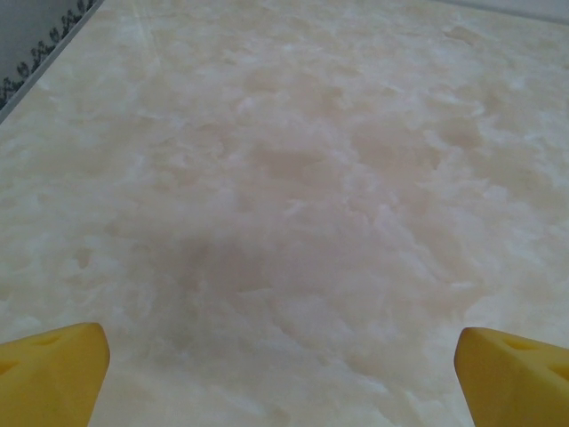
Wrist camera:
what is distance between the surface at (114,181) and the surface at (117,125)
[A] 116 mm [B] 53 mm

[B] 53 mm

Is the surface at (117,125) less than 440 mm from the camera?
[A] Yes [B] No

[A] Yes

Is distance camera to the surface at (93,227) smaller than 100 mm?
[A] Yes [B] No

[B] No

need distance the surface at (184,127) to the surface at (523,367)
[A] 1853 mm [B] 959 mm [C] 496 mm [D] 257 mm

[D] 257 mm

